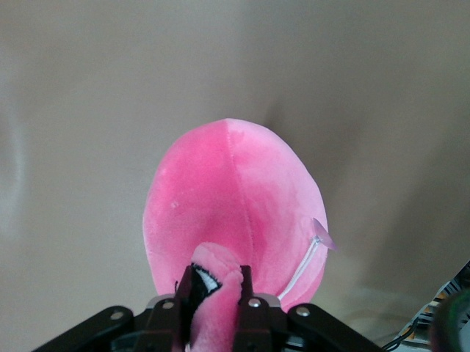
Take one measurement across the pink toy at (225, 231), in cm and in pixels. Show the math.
Real size ≈ 12.5 cm
Opposite edges: (152, 274), (313, 181)
Size in pixels = √((313 − 152)² + (274 − 181)²) = 186 px
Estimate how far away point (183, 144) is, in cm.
19.3
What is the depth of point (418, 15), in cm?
47.0
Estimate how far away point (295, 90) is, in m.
0.521
